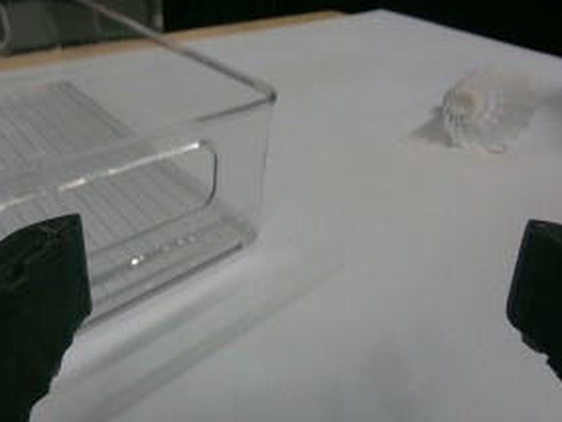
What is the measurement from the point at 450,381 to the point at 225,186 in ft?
0.40

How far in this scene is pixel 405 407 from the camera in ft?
0.53

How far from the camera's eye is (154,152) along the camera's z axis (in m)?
0.15

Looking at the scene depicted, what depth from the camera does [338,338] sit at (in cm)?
18.0

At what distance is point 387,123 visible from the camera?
35.4 centimetres

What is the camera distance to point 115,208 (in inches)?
8.93

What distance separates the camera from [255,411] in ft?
0.49

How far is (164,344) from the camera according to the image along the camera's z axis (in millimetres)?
166

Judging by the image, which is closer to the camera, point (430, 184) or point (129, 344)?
point (129, 344)

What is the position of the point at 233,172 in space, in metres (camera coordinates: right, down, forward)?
(-0.020, -0.016, 0.183)

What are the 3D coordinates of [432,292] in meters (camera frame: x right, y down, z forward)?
(0.073, 0.039, 0.209)

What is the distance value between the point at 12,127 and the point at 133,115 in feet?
0.27

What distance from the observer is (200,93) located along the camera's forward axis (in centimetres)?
22.3

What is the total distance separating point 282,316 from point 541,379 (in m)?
0.11

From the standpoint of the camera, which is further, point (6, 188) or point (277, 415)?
point (277, 415)

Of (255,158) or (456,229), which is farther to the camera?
(456,229)

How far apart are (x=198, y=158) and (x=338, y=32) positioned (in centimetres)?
35.5
